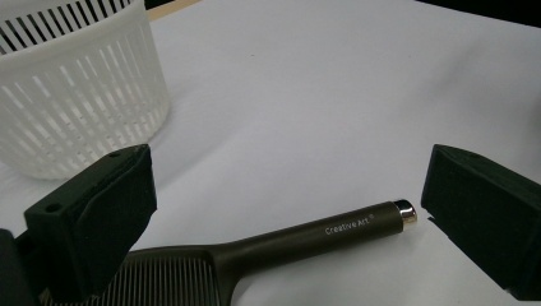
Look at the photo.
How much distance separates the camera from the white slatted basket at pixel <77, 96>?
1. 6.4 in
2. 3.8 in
1.
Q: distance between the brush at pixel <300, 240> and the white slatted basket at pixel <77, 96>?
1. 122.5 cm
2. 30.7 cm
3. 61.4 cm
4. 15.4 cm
4.
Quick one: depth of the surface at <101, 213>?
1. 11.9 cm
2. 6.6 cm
2.
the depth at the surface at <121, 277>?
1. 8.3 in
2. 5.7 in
2.
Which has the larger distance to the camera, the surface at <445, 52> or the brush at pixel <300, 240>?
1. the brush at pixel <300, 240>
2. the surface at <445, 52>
2.
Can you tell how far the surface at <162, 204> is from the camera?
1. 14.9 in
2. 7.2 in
2.
